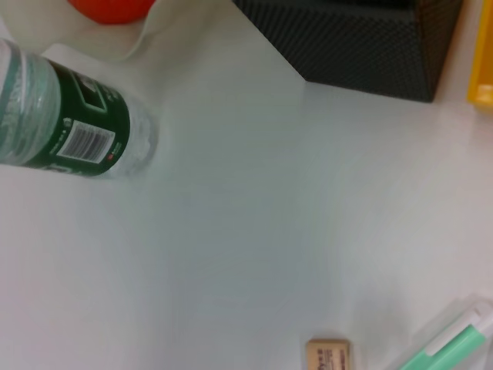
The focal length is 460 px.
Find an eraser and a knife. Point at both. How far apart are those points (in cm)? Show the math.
Eraser: at (329, 357), depth ≈ 23.2 cm
Knife: at (446, 349), depth ≈ 21.1 cm
Offset across the image ≈ 5.0 cm
Depth offset = 23.2 - 21.1 = 2.1 cm
Distance = √(offset across the image² + depth offset²) = √(5.0² + 2.1²) = 5.4 cm
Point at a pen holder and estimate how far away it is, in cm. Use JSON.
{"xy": [354, 39], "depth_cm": 17.8}
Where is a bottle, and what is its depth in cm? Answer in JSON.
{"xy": [70, 124], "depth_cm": 23.9}
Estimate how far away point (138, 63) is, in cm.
31.6
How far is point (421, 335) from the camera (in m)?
0.225
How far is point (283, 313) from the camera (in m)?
0.255
